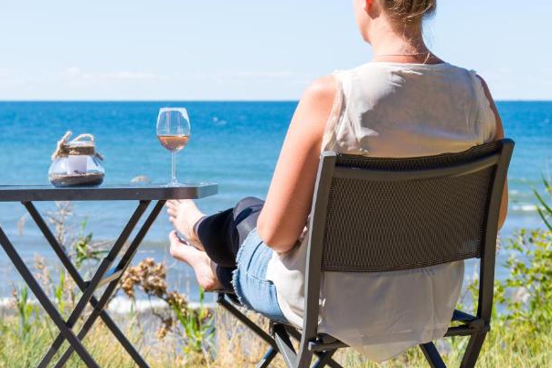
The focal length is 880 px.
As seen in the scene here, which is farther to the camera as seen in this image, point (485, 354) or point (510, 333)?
point (510, 333)

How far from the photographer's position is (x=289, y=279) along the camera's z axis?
2269mm

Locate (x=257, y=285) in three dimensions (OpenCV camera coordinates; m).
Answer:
(-0.05, 0.28, 2.42)

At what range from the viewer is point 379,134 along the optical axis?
212cm

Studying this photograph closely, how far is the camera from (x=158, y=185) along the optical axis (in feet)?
8.67

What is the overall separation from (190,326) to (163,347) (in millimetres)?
214

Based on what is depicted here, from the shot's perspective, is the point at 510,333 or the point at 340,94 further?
the point at 510,333

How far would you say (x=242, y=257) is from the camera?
253cm

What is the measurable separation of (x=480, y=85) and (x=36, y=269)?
173 inches

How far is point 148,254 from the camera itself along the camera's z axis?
11.9 meters

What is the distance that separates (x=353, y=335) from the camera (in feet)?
7.40

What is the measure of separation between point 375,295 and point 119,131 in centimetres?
4311

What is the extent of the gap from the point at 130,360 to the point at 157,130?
1.54 meters

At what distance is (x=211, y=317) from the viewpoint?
15.9 feet

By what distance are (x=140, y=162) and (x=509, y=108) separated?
56446 millimetres

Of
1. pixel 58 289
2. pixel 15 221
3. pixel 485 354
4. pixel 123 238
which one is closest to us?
pixel 123 238

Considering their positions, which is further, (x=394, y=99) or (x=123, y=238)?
(x=123, y=238)

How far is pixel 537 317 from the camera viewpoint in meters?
4.83

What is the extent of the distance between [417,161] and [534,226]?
13.9m

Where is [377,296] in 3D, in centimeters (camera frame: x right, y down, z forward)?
(26, 29, 227)

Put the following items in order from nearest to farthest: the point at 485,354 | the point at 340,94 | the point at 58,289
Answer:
1. the point at 340,94
2. the point at 485,354
3. the point at 58,289

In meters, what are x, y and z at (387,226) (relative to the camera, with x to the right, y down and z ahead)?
(0.28, 0.10, 2.19)

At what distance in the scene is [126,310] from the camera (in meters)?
7.22
